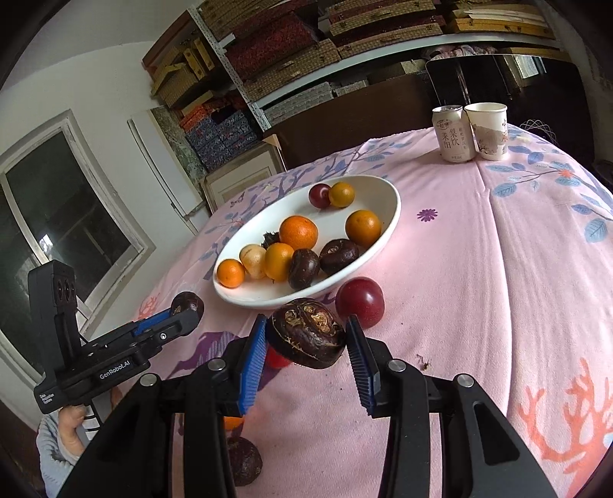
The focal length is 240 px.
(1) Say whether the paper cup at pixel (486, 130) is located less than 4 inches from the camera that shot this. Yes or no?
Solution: no
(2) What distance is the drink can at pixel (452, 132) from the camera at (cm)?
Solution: 26.9 centimeters
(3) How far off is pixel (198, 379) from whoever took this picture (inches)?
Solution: 2.6 inches
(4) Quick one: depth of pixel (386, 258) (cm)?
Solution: 22.9 centimeters
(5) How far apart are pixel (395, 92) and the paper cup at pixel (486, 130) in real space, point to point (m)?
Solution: 0.845 meters
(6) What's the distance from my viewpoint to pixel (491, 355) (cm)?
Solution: 10.9 centimeters
